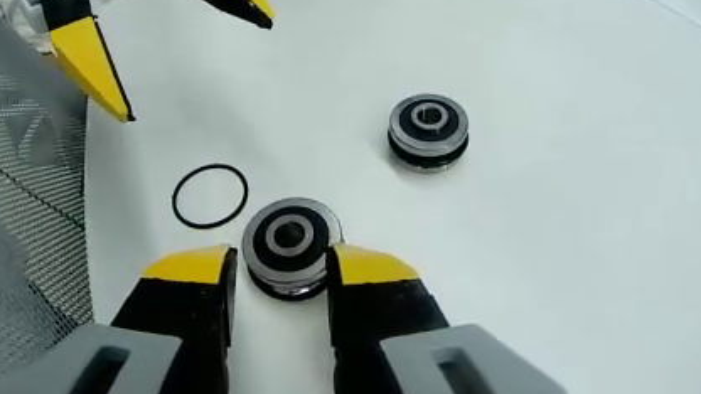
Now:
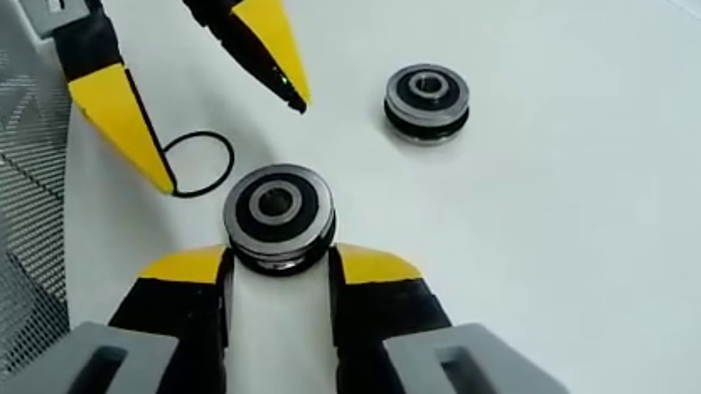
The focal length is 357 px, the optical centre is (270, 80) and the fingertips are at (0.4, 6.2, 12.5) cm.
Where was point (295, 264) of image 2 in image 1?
[307, 290]
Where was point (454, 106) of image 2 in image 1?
[453, 136]
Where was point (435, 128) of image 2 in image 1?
[436, 158]
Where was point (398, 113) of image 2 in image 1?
[401, 145]
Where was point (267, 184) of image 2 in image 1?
[281, 217]
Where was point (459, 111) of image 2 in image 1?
[458, 140]
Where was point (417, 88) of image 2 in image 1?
[418, 120]
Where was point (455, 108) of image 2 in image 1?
[455, 137]
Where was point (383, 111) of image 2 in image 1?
[386, 142]
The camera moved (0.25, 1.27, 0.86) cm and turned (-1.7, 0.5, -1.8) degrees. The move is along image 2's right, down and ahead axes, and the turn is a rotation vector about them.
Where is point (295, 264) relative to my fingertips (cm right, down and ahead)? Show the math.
Match in image 1: (307, 290)
Lens distortion: too large to triangulate
Depth ~ 11.7 cm
Right of the camera ~ 0.9 cm
Down from the camera ~ 6.7 cm
Offset = (right, down, depth) - fingertips = (0.9, 6.7, 11.7) - (0.4, 6.2, 12.5) = (0.5, 0.5, -0.8) cm
Between the fingers? yes
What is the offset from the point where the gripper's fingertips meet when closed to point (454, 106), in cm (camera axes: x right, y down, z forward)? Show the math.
Match in image 1: (453, 136)
Lens distortion: too large to triangulate
Depth ~ 14.8 cm
Right of the camera ~ 8.4 cm
Down from the camera ~ 1.2 cm
Offset = (right, down, depth) - fingertips = (8.4, 1.2, 14.8) - (0.4, 6.2, 12.5) = (8.0, -5.0, 2.3) cm
Between the fingers? no
